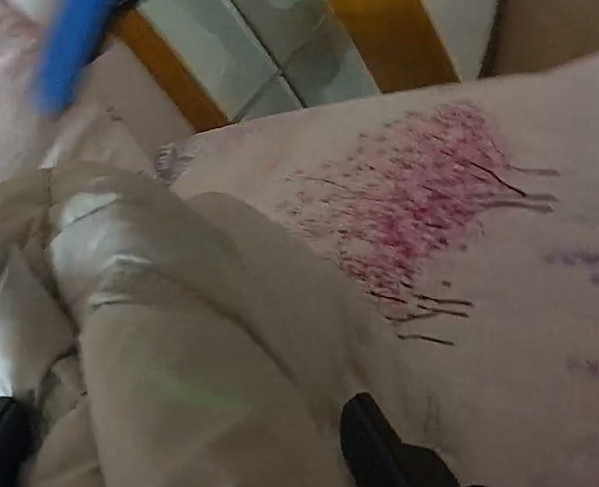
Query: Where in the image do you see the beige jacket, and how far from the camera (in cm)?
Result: (206,397), 8.2 centimeters
